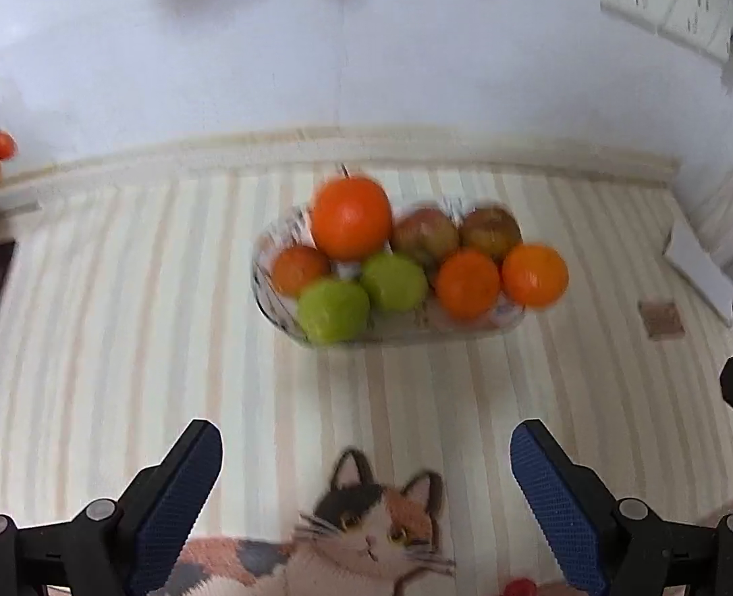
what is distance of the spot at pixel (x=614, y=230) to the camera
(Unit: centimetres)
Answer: 48.4 cm
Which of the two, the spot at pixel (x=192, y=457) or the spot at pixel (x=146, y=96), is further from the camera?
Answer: the spot at pixel (x=146, y=96)
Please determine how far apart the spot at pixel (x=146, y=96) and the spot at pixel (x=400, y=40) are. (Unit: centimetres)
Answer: 27.6 cm
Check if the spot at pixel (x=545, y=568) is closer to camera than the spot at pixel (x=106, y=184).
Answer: yes
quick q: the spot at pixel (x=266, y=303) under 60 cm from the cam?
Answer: yes
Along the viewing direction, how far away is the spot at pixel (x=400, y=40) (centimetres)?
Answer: 35.8 cm
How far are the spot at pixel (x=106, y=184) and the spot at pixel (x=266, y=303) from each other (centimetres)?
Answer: 30.1 cm
